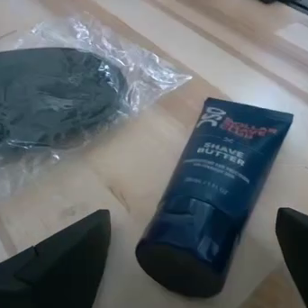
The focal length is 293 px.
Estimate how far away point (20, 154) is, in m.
0.131
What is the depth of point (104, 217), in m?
0.098
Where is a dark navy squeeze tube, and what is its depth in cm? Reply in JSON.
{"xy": [215, 207], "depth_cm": 9.6}
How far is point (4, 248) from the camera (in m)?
0.104
